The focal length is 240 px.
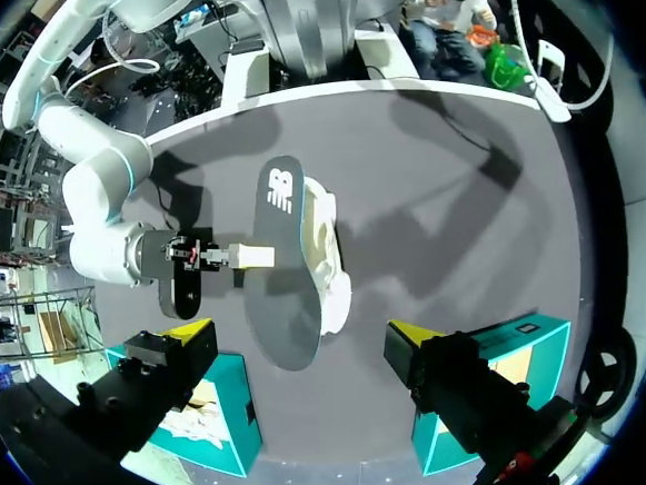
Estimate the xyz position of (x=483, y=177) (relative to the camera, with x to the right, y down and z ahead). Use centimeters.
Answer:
(39.1, -15.4, 46.0)

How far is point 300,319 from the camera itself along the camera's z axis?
0.251 meters

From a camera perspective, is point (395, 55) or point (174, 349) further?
point (395, 55)

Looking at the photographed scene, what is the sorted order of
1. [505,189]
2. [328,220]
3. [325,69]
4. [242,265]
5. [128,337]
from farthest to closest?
[325,69] > [128,337] > [505,189] > [328,220] > [242,265]

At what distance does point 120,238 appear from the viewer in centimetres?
23.5

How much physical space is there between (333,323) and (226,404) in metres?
0.271

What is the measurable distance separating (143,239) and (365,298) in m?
0.406

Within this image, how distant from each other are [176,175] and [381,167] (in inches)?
20.84

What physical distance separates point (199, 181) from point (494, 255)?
0.739 metres

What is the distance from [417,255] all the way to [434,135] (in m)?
0.292

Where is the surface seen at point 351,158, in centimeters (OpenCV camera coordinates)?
(6.5, -18.3, 49.2)

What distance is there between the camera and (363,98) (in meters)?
0.503

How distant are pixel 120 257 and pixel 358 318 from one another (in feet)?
1.437

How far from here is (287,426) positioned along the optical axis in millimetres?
449

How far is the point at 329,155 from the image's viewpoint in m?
0.497

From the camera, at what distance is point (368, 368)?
1.480 feet

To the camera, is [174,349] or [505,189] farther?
[505,189]

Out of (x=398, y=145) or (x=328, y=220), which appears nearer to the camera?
(x=328, y=220)

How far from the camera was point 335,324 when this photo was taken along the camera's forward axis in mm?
412

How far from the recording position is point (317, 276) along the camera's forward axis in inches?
12.69

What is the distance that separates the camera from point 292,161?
28.4 centimetres

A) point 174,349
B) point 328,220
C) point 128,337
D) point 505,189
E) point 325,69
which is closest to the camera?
point 174,349

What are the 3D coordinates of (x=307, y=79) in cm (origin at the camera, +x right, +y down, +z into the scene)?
(-5.3, -64.5, 77.1)
